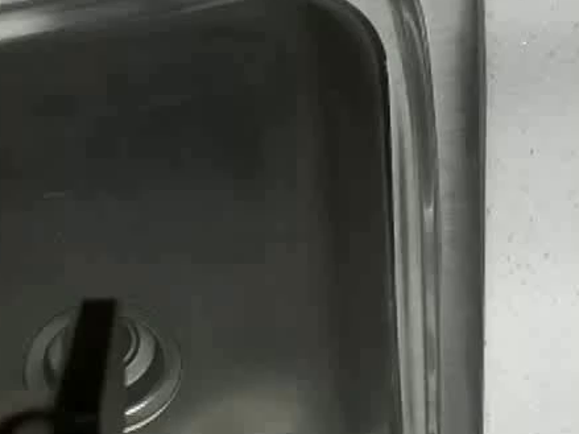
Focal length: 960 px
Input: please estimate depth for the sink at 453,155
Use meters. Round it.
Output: Around 0.52 meters.
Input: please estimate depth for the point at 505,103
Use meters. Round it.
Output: Around 0.51 meters.
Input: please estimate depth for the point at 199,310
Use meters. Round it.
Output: Around 0.68 meters.
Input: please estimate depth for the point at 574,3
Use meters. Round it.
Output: Around 0.50 meters.
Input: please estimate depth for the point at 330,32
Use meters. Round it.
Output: Around 0.56 meters.
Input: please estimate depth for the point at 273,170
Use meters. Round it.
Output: Around 0.64 meters.
